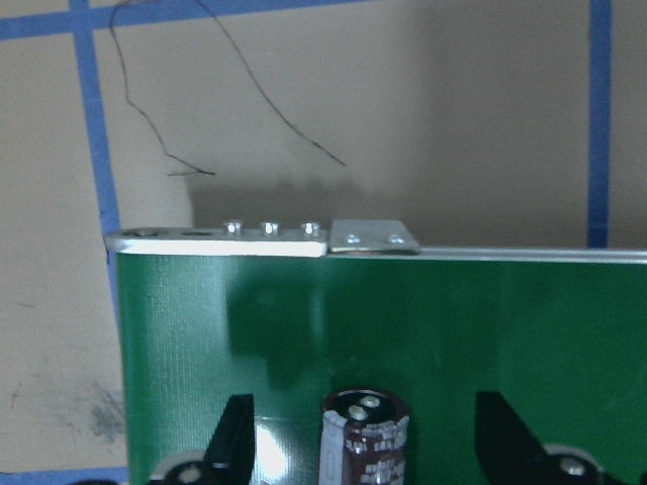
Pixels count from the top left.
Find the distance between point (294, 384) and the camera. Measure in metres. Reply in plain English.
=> The depth of point (294, 384) is 0.174 metres.
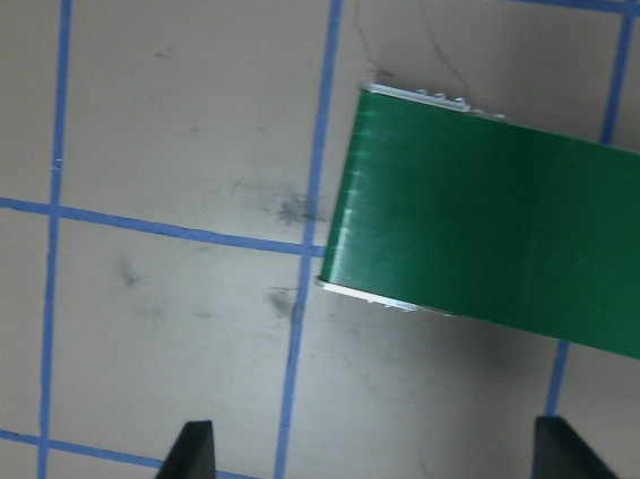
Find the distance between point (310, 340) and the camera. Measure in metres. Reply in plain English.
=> The depth of point (310, 340) is 0.493 metres.
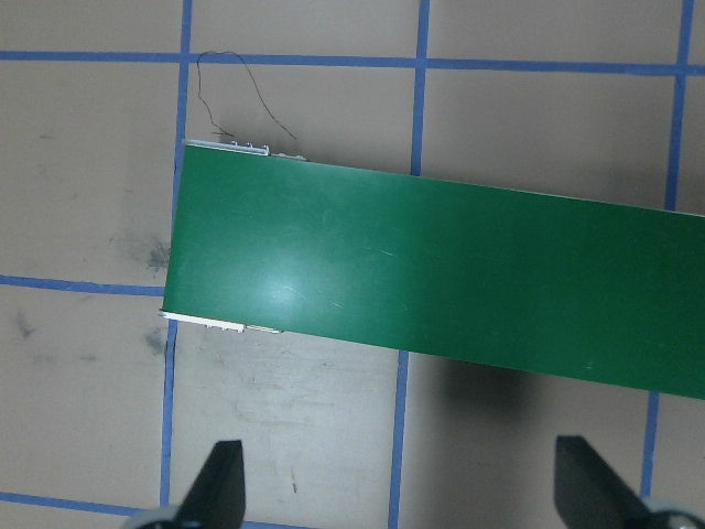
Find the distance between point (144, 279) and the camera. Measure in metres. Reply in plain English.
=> The depth of point (144, 279) is 0.533 metres.
